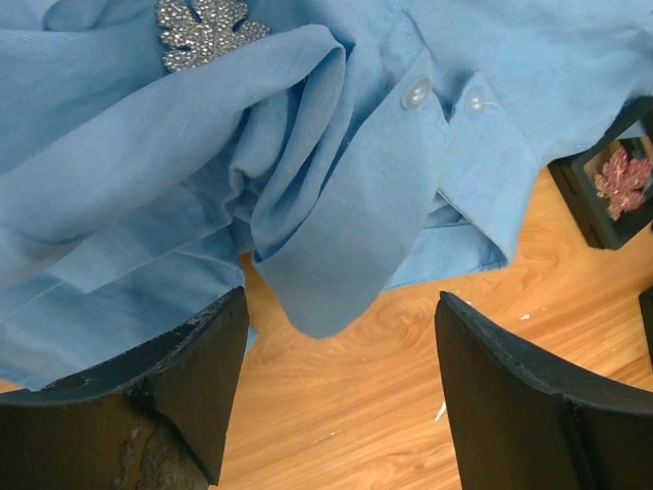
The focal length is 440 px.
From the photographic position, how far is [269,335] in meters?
0.218

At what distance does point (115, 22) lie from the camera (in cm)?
14.2

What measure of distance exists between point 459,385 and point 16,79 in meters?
0.145

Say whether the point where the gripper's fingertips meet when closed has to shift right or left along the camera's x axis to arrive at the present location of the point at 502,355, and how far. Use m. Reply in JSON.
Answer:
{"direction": "right", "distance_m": 0.032}

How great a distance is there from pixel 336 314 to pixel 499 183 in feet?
0.328

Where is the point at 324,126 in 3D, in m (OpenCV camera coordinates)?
(0.000, -0.034, 0.125)

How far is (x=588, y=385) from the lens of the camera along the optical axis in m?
0.074

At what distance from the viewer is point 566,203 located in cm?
27.5

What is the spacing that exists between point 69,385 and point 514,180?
7.49 inches

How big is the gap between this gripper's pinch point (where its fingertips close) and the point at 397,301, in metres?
0.098

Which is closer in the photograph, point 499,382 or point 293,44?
point 499,382

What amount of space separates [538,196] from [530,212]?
0.012 meters

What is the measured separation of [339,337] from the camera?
230mm

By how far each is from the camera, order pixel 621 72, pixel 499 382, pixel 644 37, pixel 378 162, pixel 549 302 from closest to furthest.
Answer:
1. pixel 499 382
2. pixel 378 162
3. pixel 644 37
4. pixel 621 72
5. pixel 549 302

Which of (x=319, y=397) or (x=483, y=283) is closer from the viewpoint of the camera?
(x=319, y=397)

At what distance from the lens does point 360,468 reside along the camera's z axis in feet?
0.793

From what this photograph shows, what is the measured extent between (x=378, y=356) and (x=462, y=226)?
0.085 m

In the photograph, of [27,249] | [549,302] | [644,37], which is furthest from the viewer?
[549,302]

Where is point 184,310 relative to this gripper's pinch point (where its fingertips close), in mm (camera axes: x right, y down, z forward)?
(-65, 9, 39)

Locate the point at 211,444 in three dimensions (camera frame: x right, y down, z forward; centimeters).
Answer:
(-2.8, 5.0, 11.0)

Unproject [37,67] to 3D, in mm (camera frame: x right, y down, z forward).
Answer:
(-80, -49, 124)

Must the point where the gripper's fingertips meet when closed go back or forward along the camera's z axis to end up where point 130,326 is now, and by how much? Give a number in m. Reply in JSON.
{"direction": "forward", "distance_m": 0.026}

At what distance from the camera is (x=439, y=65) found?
177 mm

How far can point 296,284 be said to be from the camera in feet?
0.486

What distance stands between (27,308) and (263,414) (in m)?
0.115

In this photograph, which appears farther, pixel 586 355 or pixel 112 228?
pixel 586 355

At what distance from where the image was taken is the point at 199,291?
0.190m
